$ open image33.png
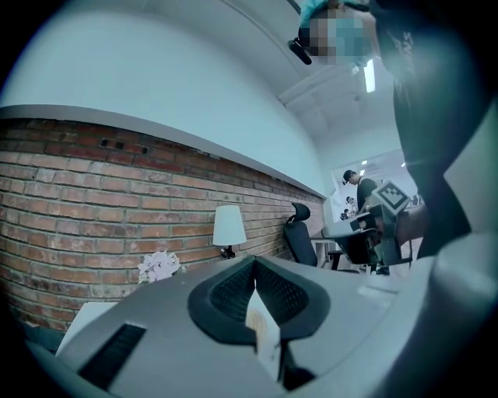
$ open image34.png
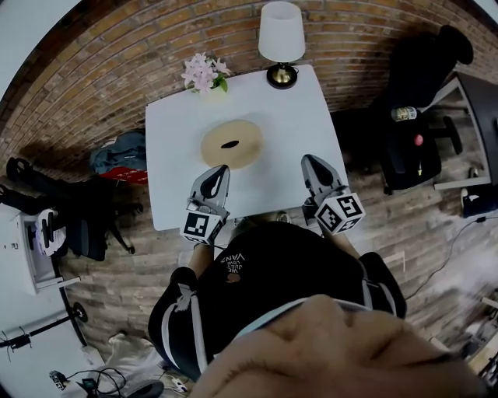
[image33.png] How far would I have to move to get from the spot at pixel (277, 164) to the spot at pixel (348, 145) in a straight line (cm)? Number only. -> 255.8
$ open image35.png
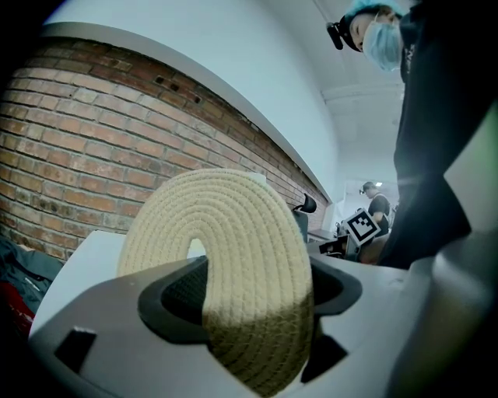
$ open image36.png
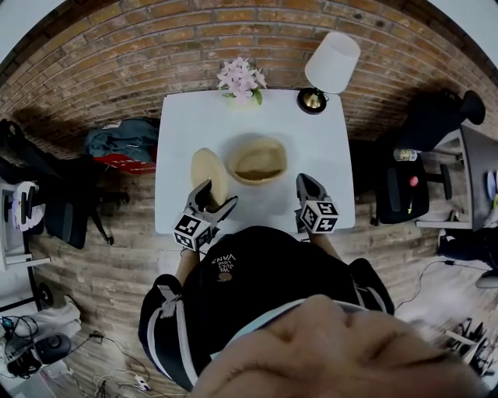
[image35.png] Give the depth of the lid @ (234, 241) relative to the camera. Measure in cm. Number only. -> 7.8
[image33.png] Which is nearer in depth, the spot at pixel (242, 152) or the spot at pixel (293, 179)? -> spot at pixel (242, 152)
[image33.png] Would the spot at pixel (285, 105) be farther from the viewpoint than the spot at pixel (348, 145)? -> no
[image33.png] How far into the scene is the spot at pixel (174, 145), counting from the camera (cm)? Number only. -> 51.0
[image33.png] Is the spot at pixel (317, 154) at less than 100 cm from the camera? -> no
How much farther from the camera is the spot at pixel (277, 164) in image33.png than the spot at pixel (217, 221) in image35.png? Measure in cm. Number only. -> 83.9
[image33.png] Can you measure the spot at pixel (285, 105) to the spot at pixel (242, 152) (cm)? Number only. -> 175.9
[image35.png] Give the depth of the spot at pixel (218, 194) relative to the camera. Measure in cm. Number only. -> 9.1
